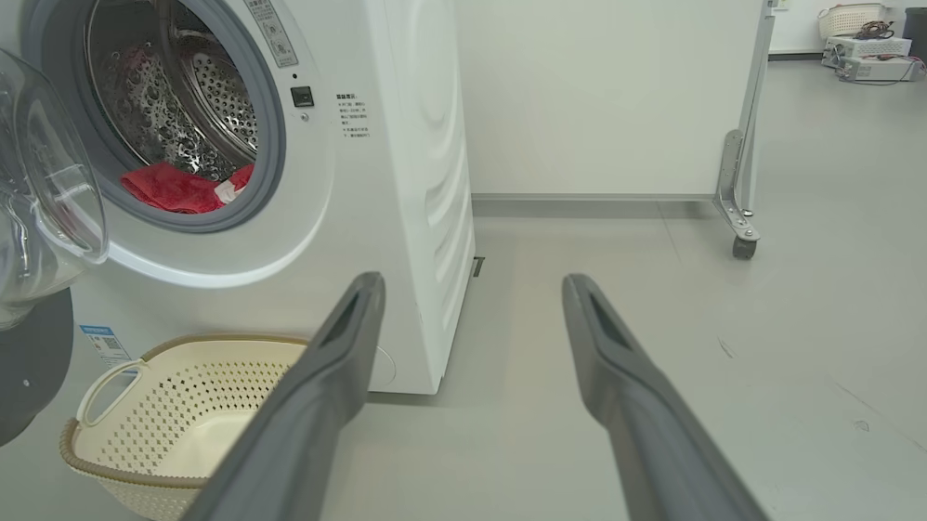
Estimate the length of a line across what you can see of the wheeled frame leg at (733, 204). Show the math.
True size ≈ 26.2 cm
Edges: (724, 139), (742, 258)
Size in the image = √((742 − 724)² + (258 − 139)²) = 120 px
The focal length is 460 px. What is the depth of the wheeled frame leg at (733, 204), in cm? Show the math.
Distance = focal length × true size / size in the image = 460 × 26.2 / 120 = 100.4 cm
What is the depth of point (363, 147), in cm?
47.8
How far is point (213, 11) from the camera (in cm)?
43.7
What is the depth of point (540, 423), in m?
0.66
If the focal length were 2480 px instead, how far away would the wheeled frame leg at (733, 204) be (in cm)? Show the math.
Distance = focal length × true size / size in the image = 2480 × 26.2 / 120 = 541.5 cm
